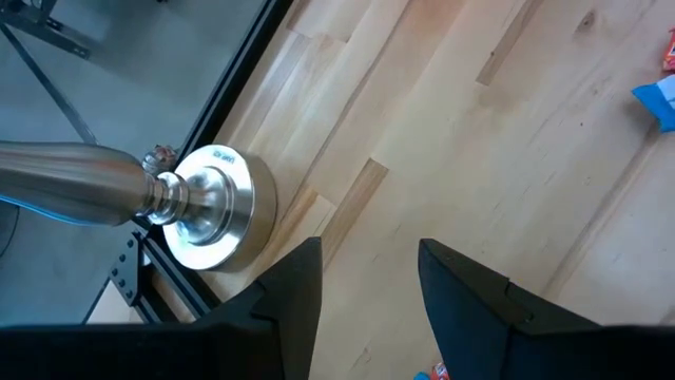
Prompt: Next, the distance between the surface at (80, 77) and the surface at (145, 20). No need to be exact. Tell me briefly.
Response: The distance of the surface at (80, 77) from the surface at (145, 20) is about 71 centimetres.

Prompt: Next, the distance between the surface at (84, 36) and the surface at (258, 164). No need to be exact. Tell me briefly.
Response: The distance of the surface at (84, 36) from the surface at (258, 164) is about 292 centimetres.

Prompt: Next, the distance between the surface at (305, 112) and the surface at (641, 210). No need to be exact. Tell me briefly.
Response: The distance of the surface at (305, 112) from the surface at (641, 210) is about 27 centimetres.

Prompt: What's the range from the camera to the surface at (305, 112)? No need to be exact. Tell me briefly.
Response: Seen from the camera, the surface at (305, 112) lies at a depth of 34 centimetres.

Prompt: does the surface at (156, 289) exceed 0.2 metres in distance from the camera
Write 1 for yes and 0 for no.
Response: 1

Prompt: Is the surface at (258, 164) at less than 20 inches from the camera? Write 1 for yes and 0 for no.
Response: 1

